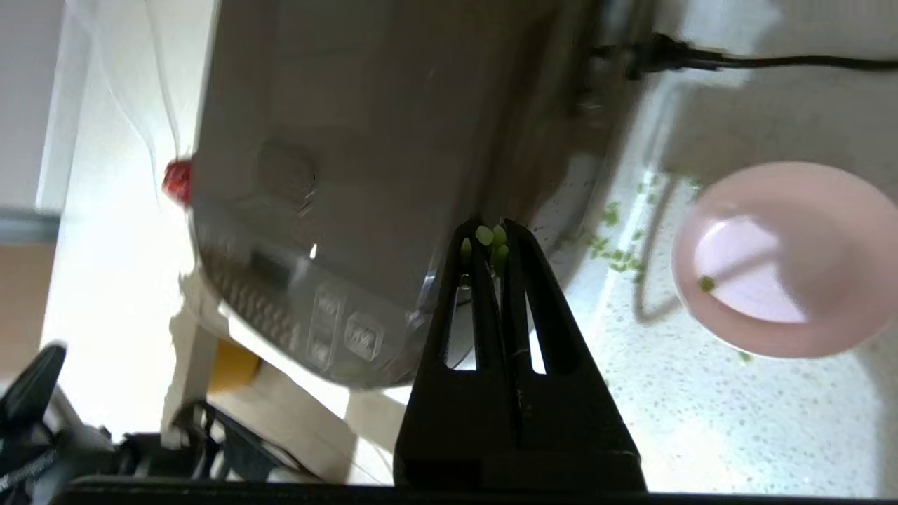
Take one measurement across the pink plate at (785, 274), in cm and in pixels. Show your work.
Actual size ≈ 12.8 cm
Edges: (785, 162), (785, 357)
Size in the image = 357 − 162 = 195 px
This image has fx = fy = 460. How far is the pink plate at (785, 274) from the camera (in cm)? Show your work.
Distance = focal length × actual size / size in the image = 460 × 12.8 / 195 = 30.2 cm
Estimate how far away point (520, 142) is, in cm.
19.7
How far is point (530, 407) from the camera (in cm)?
7.3
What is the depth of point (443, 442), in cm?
6.6
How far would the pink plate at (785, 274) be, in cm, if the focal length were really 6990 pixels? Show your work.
Distance = focal length × actual size / size in the image = 6990 × 12.8 / 195 = 458.8 cm
